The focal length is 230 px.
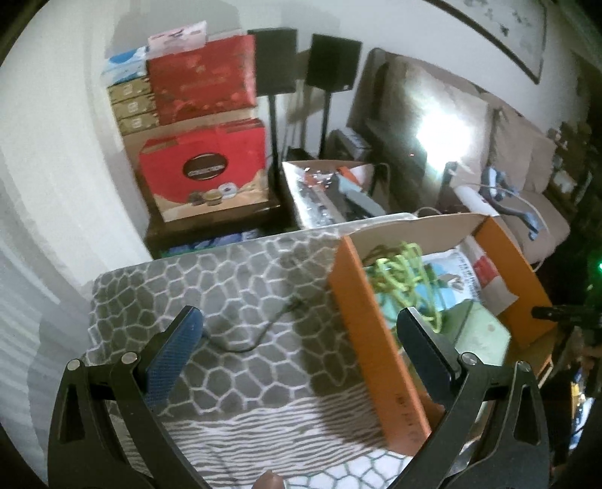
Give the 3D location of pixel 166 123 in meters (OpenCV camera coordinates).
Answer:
(-0.356, -0.320, 0.490)

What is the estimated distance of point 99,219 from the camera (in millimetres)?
340

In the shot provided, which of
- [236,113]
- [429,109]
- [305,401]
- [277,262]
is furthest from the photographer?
[429,109]

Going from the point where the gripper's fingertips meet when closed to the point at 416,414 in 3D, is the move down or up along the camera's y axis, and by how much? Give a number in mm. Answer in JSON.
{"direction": "down", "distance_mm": 95}

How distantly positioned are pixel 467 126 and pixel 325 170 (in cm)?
73.1

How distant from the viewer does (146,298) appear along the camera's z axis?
272mm

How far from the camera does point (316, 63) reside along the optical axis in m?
0.656

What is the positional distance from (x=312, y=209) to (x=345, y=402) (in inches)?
20.22

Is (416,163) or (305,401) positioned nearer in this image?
(305,401)

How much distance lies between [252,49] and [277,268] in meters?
0.537

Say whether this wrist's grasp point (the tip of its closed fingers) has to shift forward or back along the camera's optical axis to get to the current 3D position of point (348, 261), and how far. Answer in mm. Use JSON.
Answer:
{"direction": "forward", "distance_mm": 101}

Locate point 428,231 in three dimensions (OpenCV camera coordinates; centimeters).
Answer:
(18.2, -1.6, 29.2)

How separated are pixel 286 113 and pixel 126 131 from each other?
702 mm

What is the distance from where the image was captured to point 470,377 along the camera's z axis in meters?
0.052

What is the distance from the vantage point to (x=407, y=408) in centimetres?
13.5

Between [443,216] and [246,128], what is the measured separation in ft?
1.545

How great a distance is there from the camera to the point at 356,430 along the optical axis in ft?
0.599

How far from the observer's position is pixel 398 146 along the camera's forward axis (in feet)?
2.300

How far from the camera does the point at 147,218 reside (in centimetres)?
62.3

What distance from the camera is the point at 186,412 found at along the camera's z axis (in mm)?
185

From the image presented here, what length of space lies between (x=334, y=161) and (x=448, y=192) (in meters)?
0.401

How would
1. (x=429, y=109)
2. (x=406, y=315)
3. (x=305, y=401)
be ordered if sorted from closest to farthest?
(x=406, y=315), (x=305, y=401), (x=429, y=109)

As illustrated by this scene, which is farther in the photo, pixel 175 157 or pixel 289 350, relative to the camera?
pixel 175 157

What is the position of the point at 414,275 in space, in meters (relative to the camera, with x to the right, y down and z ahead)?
(0.129, 0.036, 0.235)

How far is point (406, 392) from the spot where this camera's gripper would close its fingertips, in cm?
11.7

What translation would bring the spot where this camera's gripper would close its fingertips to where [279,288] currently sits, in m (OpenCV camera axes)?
(-0.025, 0.025, 0.170)

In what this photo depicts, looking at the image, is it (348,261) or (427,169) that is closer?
(348,261)
